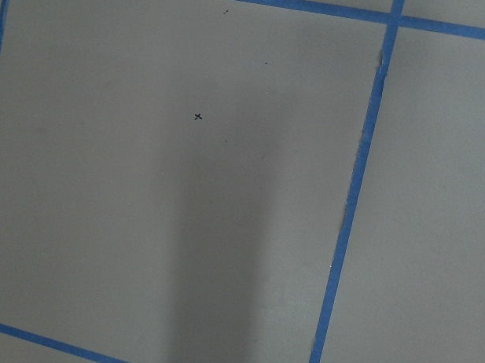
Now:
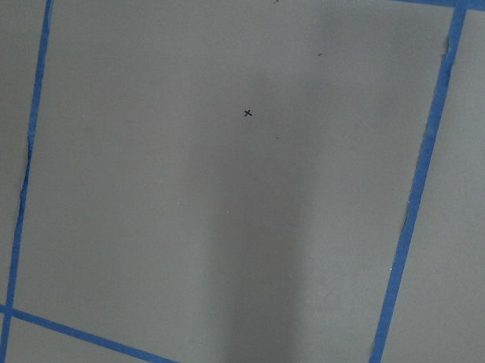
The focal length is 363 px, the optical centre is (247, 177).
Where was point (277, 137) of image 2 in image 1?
[225, 140]
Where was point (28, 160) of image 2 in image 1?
out of view
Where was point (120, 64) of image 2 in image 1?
[74, 65]
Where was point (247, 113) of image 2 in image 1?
[197, 117]
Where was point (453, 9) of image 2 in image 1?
[386, 25]
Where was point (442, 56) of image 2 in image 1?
[377, 68]
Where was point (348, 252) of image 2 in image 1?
[291, 251]
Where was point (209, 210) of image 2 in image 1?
[159, 210]
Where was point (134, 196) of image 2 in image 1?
[85, 196]
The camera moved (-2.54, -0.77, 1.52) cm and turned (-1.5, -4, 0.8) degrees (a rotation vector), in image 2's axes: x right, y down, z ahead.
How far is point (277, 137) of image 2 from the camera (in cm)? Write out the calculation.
Same point in image 1: (225, 140)
Lens distortion: small
Without the rotation = (225, 140) rotated by (1.5, 4, -0.8) degrees = (250, 131)
Disparity in x = 250 − 277 = -27 px
Pixels from centre = 250 − 247 = 3 px
Depth = (focal length × move right − pixels from centre × move ahead) / disparity = (363 × (-2.54) − 3 × 1.52) / (-27) = (-922.02 − 4.56) / (-27) = -926.58 / (-27) = 34.3 cm
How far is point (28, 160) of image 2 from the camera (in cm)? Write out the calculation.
Same point in image 1: out of view, so can't triangulate
Depth by eye ≈ 40.4 cm
